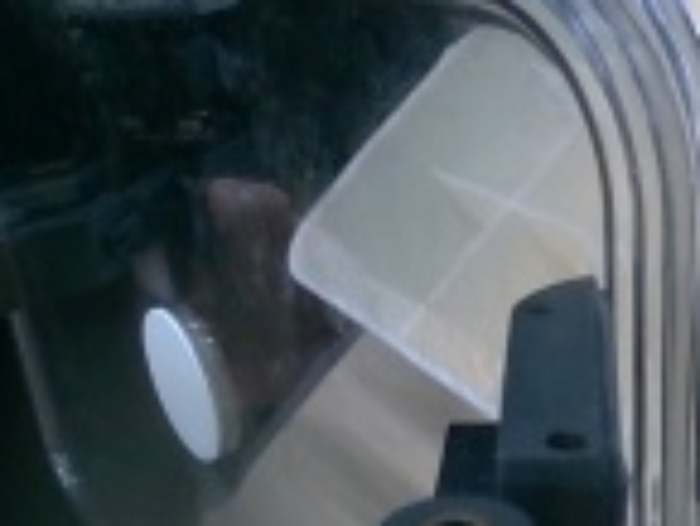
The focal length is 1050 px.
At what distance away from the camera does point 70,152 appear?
1.026 feet

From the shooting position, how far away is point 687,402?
9.3 centimetres

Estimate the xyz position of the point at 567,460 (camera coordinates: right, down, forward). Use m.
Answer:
(0.015, 0.014, 0.073)

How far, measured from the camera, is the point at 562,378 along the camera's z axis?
8.5 centimetres

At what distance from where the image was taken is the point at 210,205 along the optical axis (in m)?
0.258

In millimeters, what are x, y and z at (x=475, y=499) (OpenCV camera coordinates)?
(9, 16, 72)

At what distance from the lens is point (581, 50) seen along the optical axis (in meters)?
0.092

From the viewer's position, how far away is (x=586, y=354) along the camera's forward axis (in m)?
0.089

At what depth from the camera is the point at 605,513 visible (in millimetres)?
74

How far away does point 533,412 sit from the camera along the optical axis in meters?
0.080

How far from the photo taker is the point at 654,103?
0.091 meters
